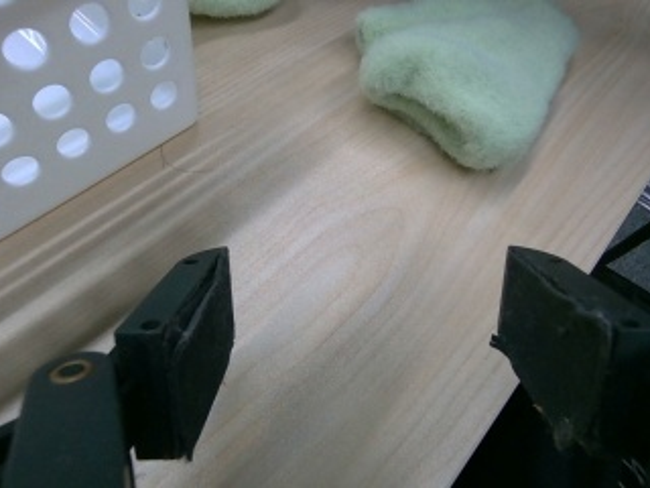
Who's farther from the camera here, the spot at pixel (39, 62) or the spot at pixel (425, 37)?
The spot at pixel (425, 37) is further.

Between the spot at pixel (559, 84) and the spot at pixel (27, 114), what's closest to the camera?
That would be the spot at pixel (27, 114).

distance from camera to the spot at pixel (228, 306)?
About 0.093 metres from the camera.

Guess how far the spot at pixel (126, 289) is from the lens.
I'd estimate 0.126 metres.

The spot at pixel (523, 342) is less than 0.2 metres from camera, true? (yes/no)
Yes.

